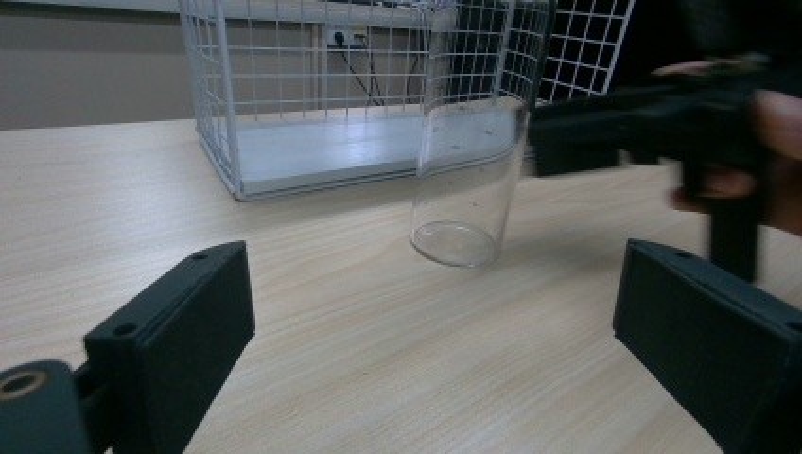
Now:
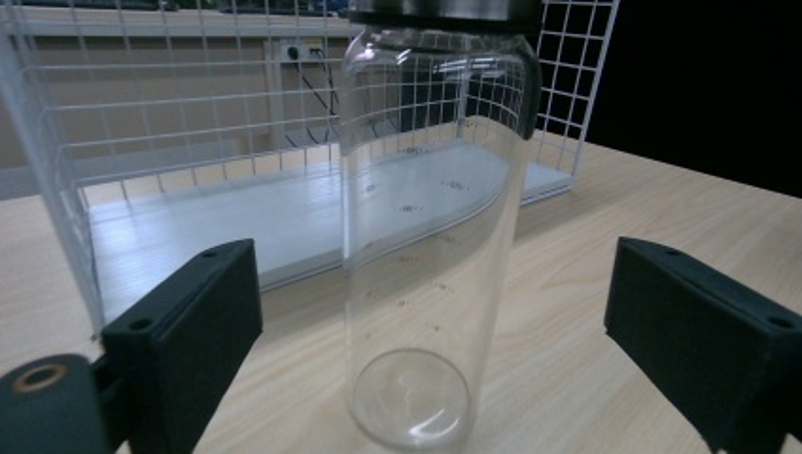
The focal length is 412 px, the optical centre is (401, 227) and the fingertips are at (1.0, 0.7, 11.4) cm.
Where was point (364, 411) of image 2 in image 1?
[423, 246]
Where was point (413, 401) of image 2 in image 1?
[457, 245]
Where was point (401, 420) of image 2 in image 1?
[449, 252]
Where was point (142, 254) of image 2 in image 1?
[251, 153]
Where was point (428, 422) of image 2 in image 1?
[467, 255]
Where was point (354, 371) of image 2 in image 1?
[414, 228]
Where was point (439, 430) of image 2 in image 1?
[474, 259]
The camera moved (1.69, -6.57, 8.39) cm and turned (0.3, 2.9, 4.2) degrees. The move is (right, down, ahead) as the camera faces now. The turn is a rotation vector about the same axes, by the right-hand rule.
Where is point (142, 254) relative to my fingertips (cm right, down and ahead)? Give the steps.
Match in image 1: (251, 153)
Lens distortion: small
With the camera's turn undone = (251, 153) rotated by (-0.3, -2.9, -4.2) degrees = (222, 166)
Disparity in y = 166 − 254 = -88 px
Pixels from centre = 166 − 227 = -61 px
Depth = (focal length × move down − pixels from centre × move ahead) ÷ disparity = (412 × (-6.57) − (-61) × 8.39) ÷ (-88) = (-2706.84 − (-511.79)) ÷ (-88) = -2195.05 ÷ (-88) = 24.9 cm
Right of the camera = (x − centre x) × depth ÷ focal length = (142 − 401) × 24.9 ÷ 412 = -15.7 cm
Down from the camera = (y − centre y) × depth ÷ focal length = (254 − 227) × 24.9 ÷ 412 = 1.6 cm
From the fingertips = (right, down, depth) − fingertips = (-15.7, 1.6, 24.9) − (1.0, 0.7, 11.4) = (-16.7, 0.9, 13.5) cm
Between the fingers? no
